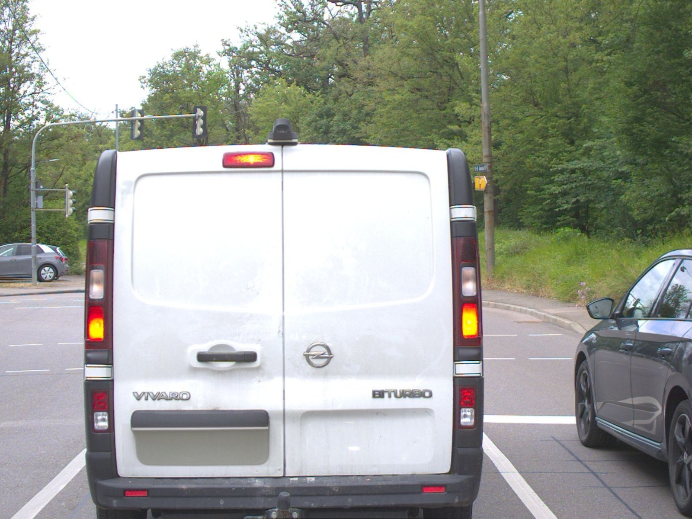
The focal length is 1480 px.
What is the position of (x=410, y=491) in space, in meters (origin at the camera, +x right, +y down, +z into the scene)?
(0.28, 1.01, 6.50)

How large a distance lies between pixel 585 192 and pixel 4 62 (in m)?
34.7

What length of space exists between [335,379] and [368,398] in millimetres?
168

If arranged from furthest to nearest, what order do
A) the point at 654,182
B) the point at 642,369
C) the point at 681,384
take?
the point at 654,182, the point at 642,369, the point at 681,384

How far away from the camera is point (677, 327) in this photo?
8721 mm

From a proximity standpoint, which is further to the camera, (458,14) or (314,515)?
(458,14)

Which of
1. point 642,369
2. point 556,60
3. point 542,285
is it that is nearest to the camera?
point 642,369

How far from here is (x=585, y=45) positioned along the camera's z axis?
1717 inches

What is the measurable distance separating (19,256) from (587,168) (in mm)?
25354

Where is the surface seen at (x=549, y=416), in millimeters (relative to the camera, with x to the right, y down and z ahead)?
(1744, 1342, 12741)

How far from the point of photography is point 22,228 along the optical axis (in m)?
68.5

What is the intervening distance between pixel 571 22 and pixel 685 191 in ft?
31.3

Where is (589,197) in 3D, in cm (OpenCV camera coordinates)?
(723, -182, 4408)

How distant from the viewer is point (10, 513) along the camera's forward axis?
8203mm

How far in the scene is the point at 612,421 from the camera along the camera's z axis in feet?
33.6

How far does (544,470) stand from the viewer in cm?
971

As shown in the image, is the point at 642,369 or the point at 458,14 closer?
the point at 642,369

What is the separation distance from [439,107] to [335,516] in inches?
2492

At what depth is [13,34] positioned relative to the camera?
69.1 metres

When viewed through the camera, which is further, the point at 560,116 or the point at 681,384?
the point at 560,116

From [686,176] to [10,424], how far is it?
2588cm

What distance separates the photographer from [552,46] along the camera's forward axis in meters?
43.3

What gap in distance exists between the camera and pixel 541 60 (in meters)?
43.1
